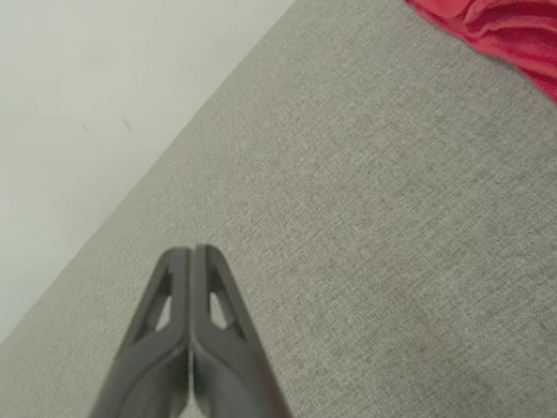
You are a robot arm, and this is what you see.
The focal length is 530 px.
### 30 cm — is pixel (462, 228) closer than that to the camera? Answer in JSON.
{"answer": true}

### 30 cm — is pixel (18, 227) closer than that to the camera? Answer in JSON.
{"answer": false}

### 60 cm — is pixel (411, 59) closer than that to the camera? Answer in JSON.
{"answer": true}

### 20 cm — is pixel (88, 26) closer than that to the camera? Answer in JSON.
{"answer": false}

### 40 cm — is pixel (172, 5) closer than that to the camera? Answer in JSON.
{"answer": false}

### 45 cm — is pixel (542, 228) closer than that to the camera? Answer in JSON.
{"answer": true}

